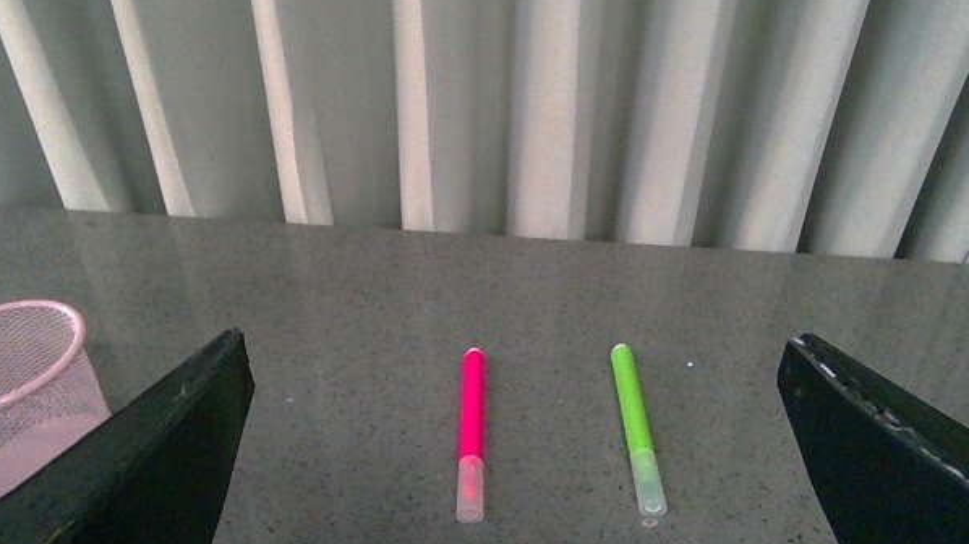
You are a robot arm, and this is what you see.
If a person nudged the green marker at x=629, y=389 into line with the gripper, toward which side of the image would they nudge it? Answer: left
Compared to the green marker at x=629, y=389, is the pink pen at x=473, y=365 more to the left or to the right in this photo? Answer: left
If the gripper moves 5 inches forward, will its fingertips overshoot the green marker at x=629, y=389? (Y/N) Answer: N
